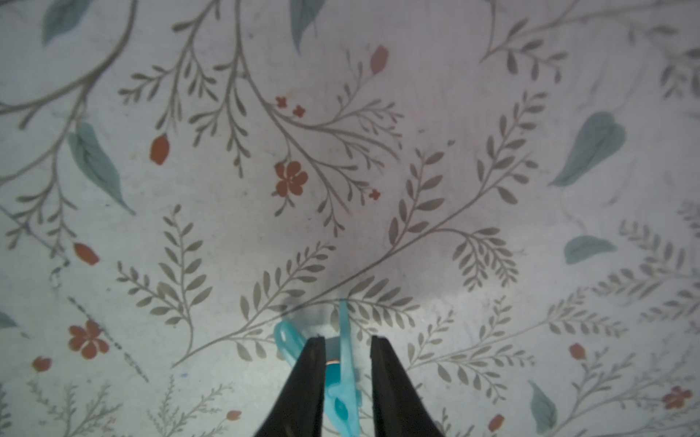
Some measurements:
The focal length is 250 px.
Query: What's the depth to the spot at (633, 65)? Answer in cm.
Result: I'd say 9 centimetres.
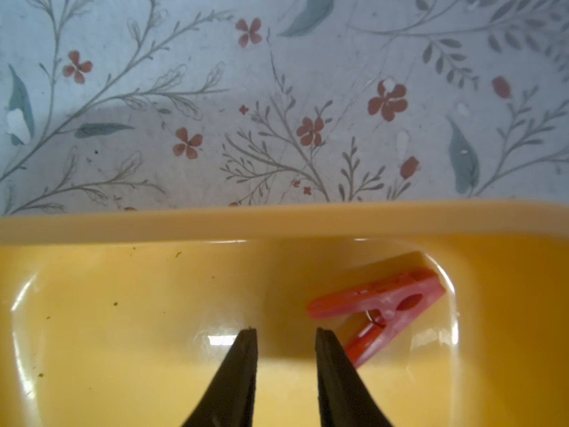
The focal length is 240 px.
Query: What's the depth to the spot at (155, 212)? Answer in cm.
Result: I'd say 12 centimetres.
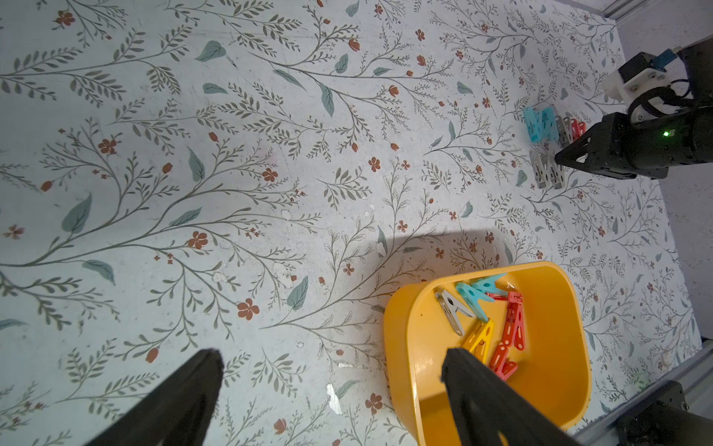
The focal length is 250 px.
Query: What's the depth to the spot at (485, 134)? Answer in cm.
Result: I'd say 38 centimetres.
